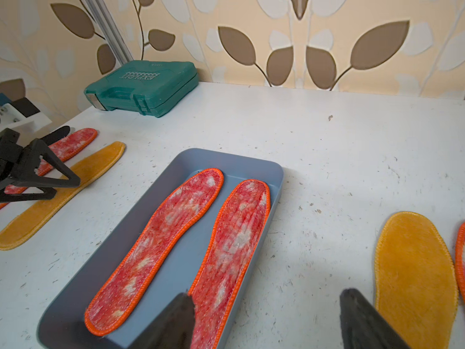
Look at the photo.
Dragging the mouse pointer from the yellow insole at <416, 287> to the hidden red insole at <188, 202> in this image, which way would it move, right or left?
(a) left
(b) right
Answer: a
In normalised coordinates running from -1 at the left edge to +1 at the right edge, is the yellow insole at <416, 287>'s horizontal coordinate negative or positive?
(a) positive
(b) negative
Answer: a
